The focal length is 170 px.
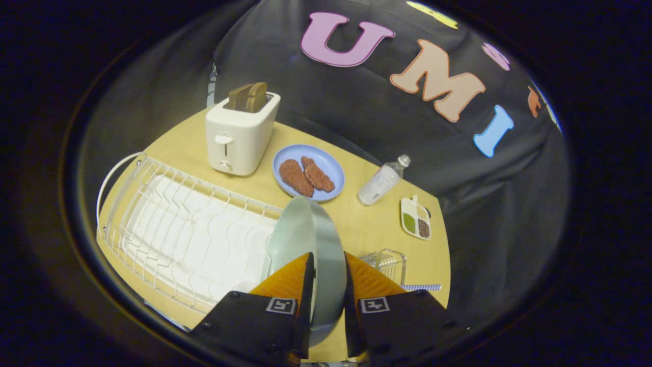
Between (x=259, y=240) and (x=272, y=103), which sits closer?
(x=259, y=240)

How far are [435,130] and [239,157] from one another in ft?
2.468

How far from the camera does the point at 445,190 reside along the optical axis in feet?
2.525

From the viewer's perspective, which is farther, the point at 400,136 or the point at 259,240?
the point at 400,136

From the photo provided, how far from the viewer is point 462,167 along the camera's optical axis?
640 mm

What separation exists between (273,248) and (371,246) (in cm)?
26.3

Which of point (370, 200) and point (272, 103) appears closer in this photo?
point (272, 103)

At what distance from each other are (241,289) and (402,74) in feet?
2.850

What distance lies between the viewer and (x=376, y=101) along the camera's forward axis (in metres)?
0.577

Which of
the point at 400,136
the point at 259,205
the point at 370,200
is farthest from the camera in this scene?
the point at 400,136

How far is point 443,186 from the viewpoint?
0.759m

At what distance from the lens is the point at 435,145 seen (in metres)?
0.635

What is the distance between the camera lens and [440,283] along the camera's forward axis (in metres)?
0.417

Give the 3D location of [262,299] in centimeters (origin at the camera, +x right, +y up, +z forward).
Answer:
(-3.5, -6.4, 6.2)

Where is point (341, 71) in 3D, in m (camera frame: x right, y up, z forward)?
(0.045, 0.540, 0.500)

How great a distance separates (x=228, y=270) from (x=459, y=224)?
1.176 metres

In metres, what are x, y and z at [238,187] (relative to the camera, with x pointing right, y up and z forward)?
(-0.225, 0.008, 0.366)

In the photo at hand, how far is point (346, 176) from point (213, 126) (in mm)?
426

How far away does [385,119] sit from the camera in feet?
2.068

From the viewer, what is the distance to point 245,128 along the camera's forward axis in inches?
10.87

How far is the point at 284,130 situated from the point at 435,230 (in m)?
0.770

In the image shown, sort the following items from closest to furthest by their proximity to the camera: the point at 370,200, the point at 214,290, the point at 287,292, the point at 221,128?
the point at 287,292
the point at 214,290
the point at 221,128
the point at 370,200

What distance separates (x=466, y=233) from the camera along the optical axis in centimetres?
74.2
